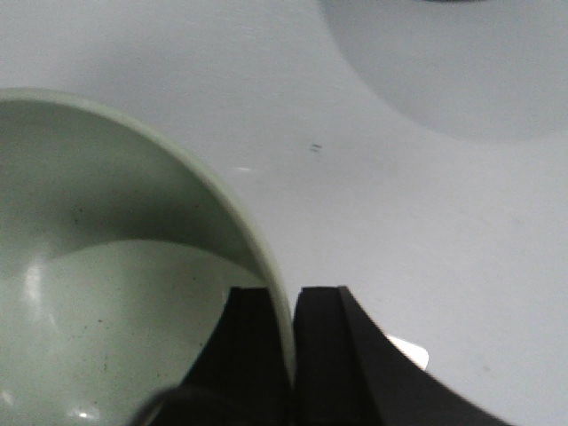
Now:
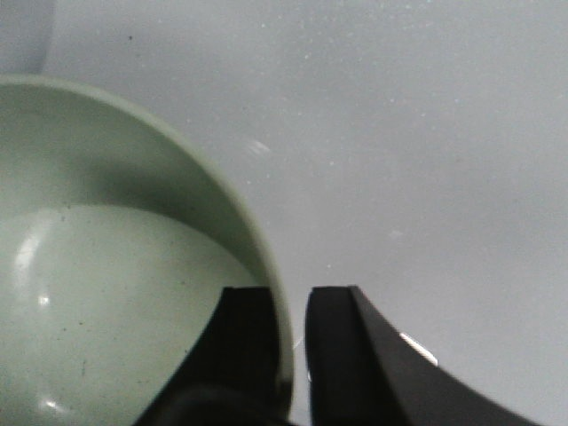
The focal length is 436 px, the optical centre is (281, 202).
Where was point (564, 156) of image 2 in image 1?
[150, 124]
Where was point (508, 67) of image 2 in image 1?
[104, 84]
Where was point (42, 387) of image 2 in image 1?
out of view
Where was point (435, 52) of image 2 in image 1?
[63, 87]
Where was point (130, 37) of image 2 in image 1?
out of view
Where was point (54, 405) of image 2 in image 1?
out of view
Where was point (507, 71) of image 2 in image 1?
[104, 86]
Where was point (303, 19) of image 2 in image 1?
out of view
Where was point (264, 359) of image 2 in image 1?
on the gripper
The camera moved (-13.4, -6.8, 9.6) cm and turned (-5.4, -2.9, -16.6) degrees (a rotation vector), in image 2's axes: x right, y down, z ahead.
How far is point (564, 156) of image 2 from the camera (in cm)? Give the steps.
Same point in image 1: (150, 124)
Lens distortion: small
Corrected for the turn = (150, 124) rotated by (5.4, 2.9, 16.6) degrees = (204, 51)
Disparity in x = 204 - 564 = -360 px
Pixels from centre = 204 - 281 = -77 px
Depth = (focal length * move right - pixels from centre * move ahead) / disparity = (436 * (-13.4) - (-77) * 9.6) / (-360) = (-5842.4 - (-739.2)) / (-360) = -5103.2 / (-360) = 14.2 cm
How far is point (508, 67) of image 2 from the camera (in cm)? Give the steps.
Same point in image 1: (104, 84)
Lens distortion: small
Corrected for the turn = (104, 84) rotated by (5.4, 2.9, 16.6) degrees = (171, -2)
Disparity in x = 171 - 508 = -337 px
Pixels from centre = 171 - 281 = -110 px
Depth = (focal length * move right - pixels from centre * move ahead) / disparity = (436 * (-13.4) - (-110) * 9.6) / (-337) = (-5842.4 - (-1056)) / (-337) = -4786.4 / (-337) = 14.2 cm
